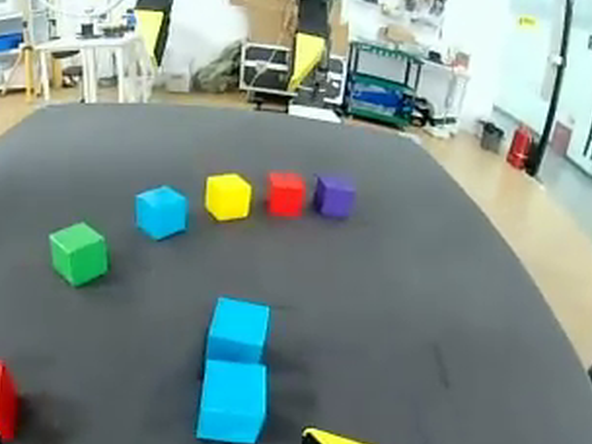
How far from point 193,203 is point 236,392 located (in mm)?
238

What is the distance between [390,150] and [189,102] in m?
3.292

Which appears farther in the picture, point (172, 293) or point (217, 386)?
point (172, 293)

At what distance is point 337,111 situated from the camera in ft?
13.031

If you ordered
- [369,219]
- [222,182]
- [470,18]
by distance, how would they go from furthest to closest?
[470,18] > [369,219] > [222,182]

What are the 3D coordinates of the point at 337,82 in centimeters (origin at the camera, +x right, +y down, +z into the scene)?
(45.6, -130.5, 375.0)

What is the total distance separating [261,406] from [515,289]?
0.318 metres

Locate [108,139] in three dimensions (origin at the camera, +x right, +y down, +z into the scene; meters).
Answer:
(-0.240, -0.117, 0.499)

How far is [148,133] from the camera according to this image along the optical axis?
53.2 cm

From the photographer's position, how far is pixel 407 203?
0.481m

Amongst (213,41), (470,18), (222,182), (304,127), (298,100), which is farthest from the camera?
(470,18)

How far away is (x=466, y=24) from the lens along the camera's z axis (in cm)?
424.4

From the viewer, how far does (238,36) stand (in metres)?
3.895

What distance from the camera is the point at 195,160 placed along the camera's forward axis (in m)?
0.470

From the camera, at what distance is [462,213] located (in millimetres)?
501

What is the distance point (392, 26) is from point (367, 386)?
471.2 centimetres

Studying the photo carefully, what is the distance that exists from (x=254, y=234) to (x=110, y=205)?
0.448ft

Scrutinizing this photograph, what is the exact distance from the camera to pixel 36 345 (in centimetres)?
19.9

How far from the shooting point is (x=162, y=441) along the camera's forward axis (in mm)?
171

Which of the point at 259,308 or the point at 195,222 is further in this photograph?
the point at 195,222

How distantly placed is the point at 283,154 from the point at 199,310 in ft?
1.023

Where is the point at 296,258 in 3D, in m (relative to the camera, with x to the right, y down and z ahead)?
(0.001, 0.029, 0.336)

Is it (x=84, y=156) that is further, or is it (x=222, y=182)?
(x=84, y=156)
